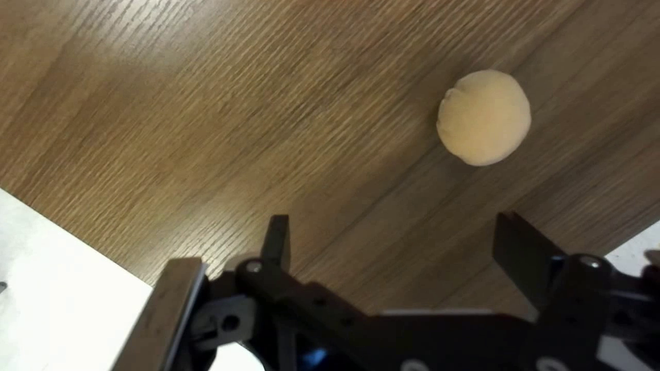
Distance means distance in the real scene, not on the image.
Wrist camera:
Operator: Next, the distance between point (392, 94) and point (38, 135). Reply in plain English.
Robot: Roughly 0.218 m in a straight line.
Operator: Depth-wise, which is further back, point (558, 351) or point (38, 135)? Reply in plain English.
Robot: Looks like point (38, 135).
Operator: Give an estimate of the distance between point (607, 86) and point (558, 351). Reply in plain English.
Robot: I get 0.212 m.
Operator: What's the camera's distance to point (607, 86)? Reply in plain English.
Robot: The depth is 0.222 m.
Operator: Report the depth value at point (388, 307). Reply in plain English.
Robot: Its depth is about 0.294 m.
Operator: Please estimate how far point (510, 156) lies from point (637, 54). Reply in plain English.
Robot: Around 0.086 m, point to point.
